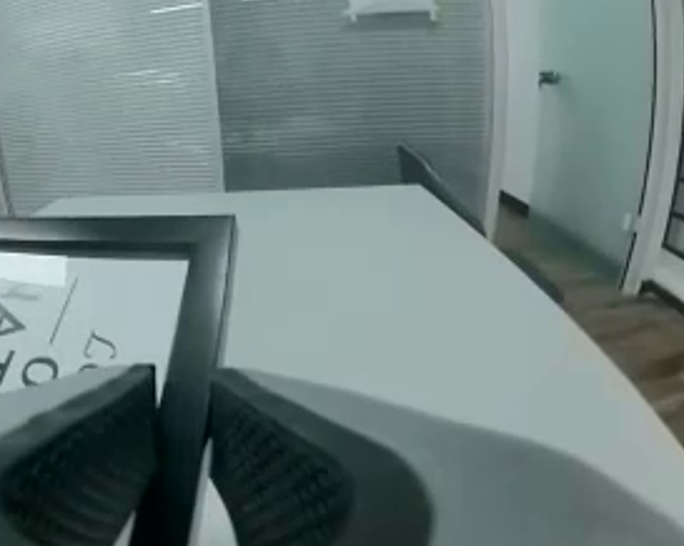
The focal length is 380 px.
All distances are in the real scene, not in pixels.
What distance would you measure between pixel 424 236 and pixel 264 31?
102.7 centimetres

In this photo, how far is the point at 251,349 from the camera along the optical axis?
0.431 m

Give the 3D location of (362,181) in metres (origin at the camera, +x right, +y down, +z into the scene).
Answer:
(0.091, -0.360, 1.572)

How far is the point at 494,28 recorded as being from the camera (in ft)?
4.513

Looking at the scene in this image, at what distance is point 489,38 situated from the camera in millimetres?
1407

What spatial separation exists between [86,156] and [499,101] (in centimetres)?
174.9

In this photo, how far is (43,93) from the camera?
112.8cm

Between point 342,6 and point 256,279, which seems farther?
point 342,6

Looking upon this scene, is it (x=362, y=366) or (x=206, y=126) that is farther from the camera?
(x=206, y=126)

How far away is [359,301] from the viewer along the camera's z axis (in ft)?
1.761

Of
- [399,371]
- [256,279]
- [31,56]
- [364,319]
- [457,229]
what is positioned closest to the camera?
[399,371]

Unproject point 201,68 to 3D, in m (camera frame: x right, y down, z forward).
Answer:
(-0.485, -0.770, 1.235)

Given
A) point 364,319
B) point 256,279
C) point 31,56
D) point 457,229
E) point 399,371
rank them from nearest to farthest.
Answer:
point 399,371 → point 364,319 → point 256,279 → point 457,229 → point 31,56

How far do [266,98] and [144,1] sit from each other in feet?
2.070

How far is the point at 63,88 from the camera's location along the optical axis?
114.1 cm

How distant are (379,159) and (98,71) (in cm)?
120.7

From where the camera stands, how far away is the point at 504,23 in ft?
4.513

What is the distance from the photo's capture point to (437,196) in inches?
40.15

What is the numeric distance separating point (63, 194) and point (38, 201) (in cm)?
15.6

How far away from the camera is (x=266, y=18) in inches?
47.34

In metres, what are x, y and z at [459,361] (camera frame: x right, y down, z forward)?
(0.127, 0.095, 0.440)

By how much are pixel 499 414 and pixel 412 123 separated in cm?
133.1

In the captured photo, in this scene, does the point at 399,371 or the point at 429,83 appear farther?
the point at 429,83
